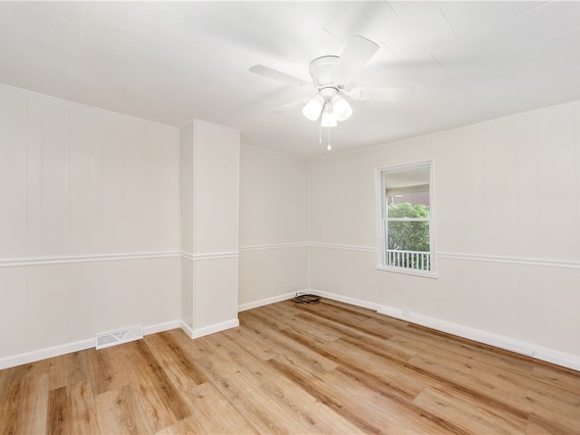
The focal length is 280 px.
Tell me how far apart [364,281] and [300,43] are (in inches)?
139

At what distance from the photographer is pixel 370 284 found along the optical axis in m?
4.30

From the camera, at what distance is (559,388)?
2.23m

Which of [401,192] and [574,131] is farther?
[401,192]

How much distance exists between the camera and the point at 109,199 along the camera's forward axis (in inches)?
125

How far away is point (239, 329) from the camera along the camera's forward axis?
3546 millimetres

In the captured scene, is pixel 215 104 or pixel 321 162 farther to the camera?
pixel 321 162

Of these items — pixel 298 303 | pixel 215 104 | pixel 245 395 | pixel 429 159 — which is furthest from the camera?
pixel 298 303

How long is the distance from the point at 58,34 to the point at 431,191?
3.90m

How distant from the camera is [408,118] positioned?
309cm

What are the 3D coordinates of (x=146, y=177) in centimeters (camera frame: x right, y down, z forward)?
(-171, -48, 341)

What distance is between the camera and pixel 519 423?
1857 mm

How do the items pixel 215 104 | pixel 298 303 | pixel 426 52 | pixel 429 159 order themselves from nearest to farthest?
pixel 426 52
pixel 215 104
pixel 429 159
pixel 298 303

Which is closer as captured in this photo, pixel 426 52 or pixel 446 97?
pixel 426 52

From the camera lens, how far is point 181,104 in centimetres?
285

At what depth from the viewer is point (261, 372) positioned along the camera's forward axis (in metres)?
2.56

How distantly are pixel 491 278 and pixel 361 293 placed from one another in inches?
71.7

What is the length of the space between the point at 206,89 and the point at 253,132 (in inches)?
48.7

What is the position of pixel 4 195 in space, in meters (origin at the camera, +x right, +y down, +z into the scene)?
(-2.57, -0.20, 2.63)

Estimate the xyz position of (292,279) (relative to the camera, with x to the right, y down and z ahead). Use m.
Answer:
(0.06, 1.11, 4.99)

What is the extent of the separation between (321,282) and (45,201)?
3925mm

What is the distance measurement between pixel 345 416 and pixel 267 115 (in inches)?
112

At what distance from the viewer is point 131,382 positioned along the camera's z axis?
2.42m
